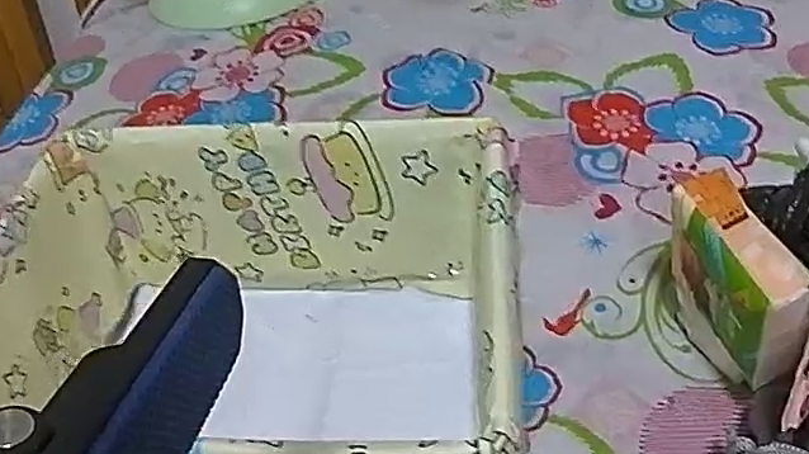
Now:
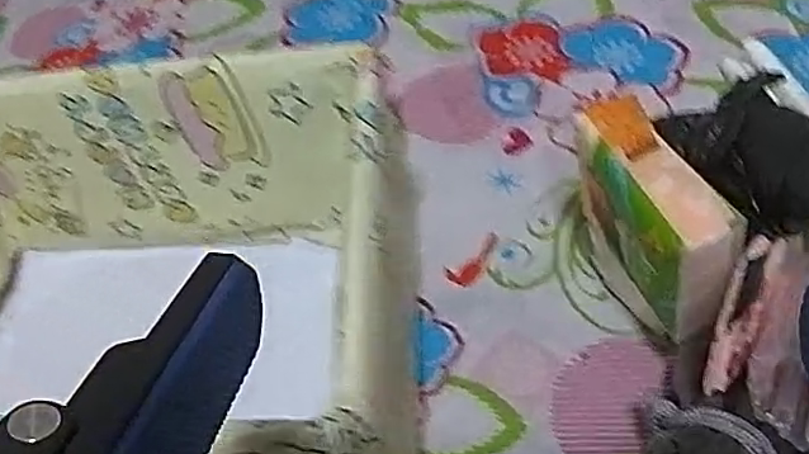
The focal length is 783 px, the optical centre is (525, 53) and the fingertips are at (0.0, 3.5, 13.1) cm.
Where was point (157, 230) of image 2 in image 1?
[278, 273]
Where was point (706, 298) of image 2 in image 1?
[785, 350]
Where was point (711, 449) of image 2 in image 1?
out of view
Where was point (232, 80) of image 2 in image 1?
[367, 143]
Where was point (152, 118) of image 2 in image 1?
[288, 174]
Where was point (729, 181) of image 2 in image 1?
[807, 249]
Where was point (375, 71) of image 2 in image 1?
[501, 142]
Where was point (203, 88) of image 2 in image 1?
[338, 149]
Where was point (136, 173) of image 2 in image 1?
[265, 221]
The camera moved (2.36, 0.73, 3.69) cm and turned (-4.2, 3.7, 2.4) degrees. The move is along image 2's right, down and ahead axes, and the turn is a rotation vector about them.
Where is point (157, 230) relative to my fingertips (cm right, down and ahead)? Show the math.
In image 1: (278, 273)
Lens distortion: too large to triangulate
Estimated depth: about 29.3 cm
Right of the camera: about -15.2 cm
Down from the camera: about 7.3 cm
From the fingertips = (right, down, depth) - fingertips = (-15.2, 7.3, 29.3) - (0.0, 3.5, 13.1) = (-15.2, 3.8, 16.2) cm
Would closing now pinch that exact spot? no
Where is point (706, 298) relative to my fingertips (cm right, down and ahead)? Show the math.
In image 1: (785, 350)
Lens distortion: too large to triangulate
Estimated depth: about 23.6 cm
Right of the camera: about 5.8 cm
Down from the camera: about 7.8 cm
From the fingertips = (right, down, depth) - fingertips = (5.8, 7.8, 23.6) - (0.0, 3.5, 13.1) = (5.8, 4.3, 10.5) cm
Would closing now pinch that exact spot? no
